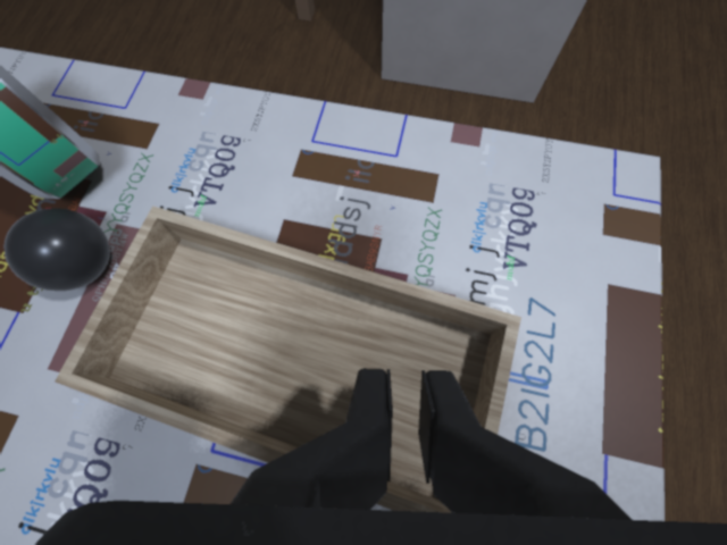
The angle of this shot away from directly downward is 19 deg.
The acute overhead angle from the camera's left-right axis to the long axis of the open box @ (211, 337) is 18 deg.
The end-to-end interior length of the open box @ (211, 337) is 16.4 centimeters.
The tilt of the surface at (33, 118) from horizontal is 70 deg.
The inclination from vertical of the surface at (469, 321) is 1 deg.
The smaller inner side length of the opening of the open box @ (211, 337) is 7.4 centimeters.
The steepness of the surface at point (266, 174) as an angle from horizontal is 0 deg.
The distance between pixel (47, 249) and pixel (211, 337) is 7.9 centimeters.
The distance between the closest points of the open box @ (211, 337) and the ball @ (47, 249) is 1.9 centimeters.
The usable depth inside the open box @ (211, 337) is 2.4 centimeters.
